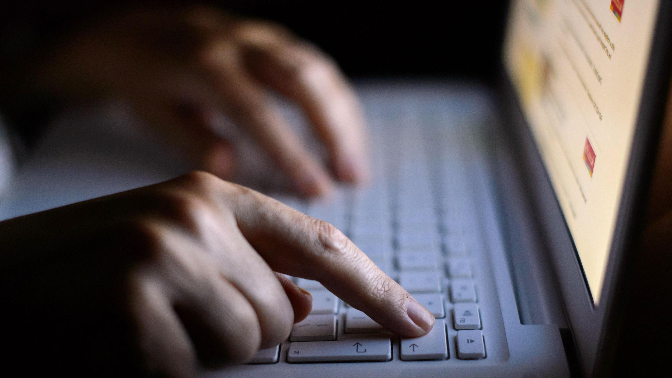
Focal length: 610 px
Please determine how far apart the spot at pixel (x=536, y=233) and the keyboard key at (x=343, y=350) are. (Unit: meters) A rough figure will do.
Straight line: 0.12 m.

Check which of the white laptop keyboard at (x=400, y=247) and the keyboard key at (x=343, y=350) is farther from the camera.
The white laptop keyboard is more distant.

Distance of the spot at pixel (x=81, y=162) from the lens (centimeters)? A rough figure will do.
It's 35 cm away.

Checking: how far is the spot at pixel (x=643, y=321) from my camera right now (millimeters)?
The depth is 207 mm.

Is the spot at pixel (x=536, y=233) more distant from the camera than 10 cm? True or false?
True

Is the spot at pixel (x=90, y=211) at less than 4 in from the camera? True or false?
False

